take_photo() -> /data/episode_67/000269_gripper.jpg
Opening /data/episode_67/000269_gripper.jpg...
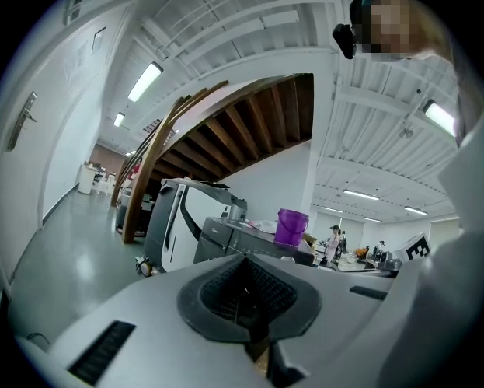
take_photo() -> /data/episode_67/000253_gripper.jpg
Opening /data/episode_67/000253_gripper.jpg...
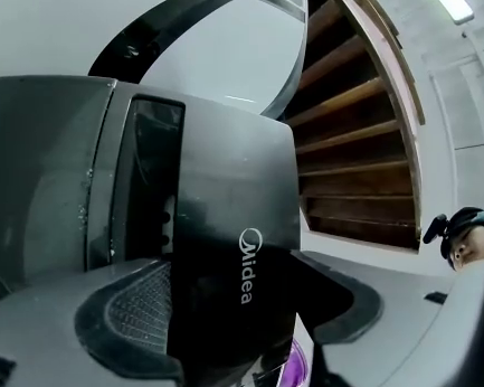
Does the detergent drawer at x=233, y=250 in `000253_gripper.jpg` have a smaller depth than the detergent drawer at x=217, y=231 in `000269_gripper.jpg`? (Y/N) Y
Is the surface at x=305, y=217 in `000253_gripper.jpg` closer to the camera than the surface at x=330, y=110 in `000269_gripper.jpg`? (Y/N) N
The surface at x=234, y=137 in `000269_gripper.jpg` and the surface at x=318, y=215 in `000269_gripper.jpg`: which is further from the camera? surface at x=318, y=215 in `000269_gripper.jpg`
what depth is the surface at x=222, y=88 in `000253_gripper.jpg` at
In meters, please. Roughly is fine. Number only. 0.3
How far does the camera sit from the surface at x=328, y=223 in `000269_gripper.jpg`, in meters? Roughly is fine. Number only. 3.8
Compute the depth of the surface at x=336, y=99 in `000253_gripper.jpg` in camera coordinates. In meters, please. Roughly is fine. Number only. 1.0
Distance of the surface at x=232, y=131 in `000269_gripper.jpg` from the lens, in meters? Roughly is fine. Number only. 1.5
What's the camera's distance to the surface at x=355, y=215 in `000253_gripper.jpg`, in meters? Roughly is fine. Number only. 1.5
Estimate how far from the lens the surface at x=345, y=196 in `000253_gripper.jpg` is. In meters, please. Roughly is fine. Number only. 1.4
